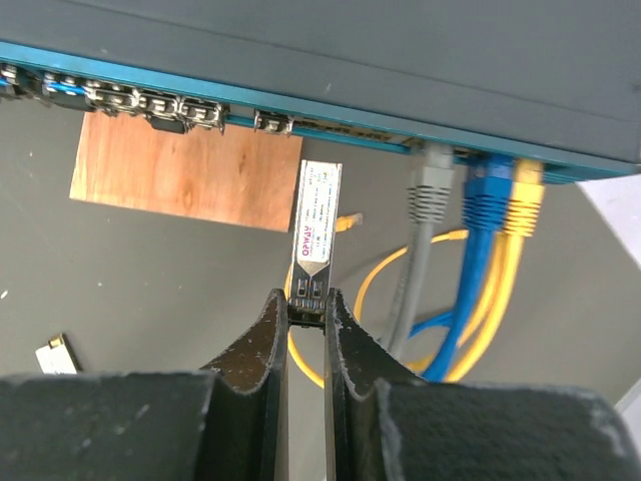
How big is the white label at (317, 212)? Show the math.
True size ≈ 3.2 cm
Edges: (312, 260), (323, 163)
Size in pixels = sqrt((323 - 312)^2 + (260 - 163)^2) = 98 px
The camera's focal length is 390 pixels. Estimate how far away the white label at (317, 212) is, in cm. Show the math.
Distance = focal length * true size / size in pixels = 390 * 3.2 / 98 = 12.7 cm
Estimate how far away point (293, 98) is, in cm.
13.5
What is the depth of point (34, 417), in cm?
3.2
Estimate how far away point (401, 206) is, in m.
0.447
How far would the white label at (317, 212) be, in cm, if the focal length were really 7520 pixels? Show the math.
Distance = focal length * true size / size in pixels = 7520 * 3.2 / 98 = 245.6 cm
